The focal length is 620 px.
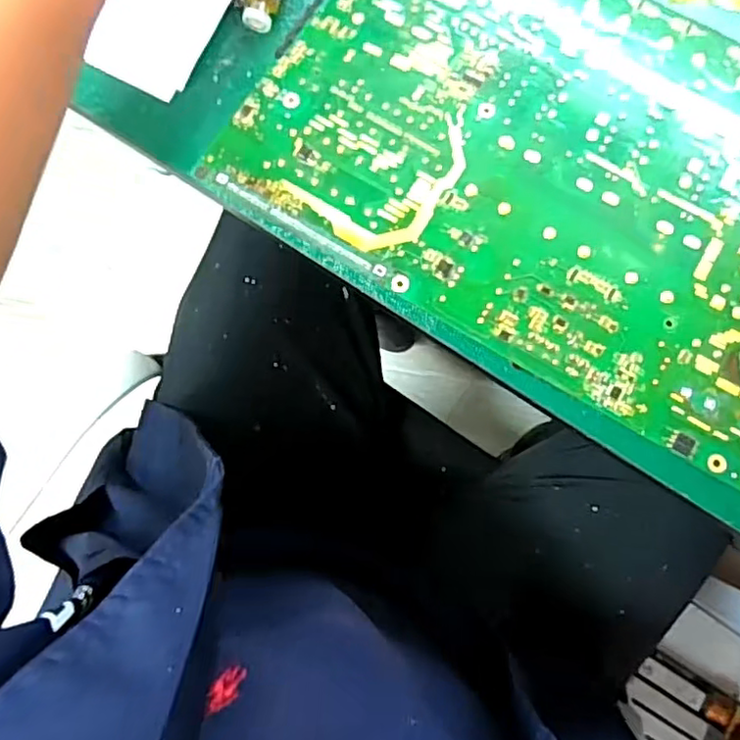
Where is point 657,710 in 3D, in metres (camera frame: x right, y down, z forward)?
(0.378, 0.446, 0.771)

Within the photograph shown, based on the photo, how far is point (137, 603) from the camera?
0.201 m

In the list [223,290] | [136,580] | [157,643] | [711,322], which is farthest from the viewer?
[223,290]

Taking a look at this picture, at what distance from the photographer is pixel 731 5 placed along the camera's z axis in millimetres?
318

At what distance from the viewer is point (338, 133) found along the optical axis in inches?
11.66

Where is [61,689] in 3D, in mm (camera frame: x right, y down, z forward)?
(-75, 79, 171)

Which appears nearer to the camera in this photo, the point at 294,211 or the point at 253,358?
the point at 294,211

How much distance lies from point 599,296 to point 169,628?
0.204 metres

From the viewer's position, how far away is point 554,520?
0.493m

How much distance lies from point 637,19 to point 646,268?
0.133 meters

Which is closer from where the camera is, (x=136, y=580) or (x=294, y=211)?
(x=136, y=580)

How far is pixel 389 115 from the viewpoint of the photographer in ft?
0.964

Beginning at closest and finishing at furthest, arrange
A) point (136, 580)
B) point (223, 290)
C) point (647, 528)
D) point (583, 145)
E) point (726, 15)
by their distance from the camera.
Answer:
point (136, 580)
point (583, 145)
point (726, 15)
point (647, 528)
point (223, 290)

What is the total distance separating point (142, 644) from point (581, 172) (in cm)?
25.0

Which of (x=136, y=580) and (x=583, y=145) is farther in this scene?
(x=583, y=145)

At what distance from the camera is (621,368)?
253 millimetres

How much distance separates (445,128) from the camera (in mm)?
288

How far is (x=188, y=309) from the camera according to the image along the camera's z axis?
576mm

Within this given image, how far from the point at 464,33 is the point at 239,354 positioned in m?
0.313

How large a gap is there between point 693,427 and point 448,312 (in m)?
0.116

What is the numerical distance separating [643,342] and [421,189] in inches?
4.84

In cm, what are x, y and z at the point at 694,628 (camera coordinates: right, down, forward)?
(44.9, 35.7, 80.0)

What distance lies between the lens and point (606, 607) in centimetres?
46.1
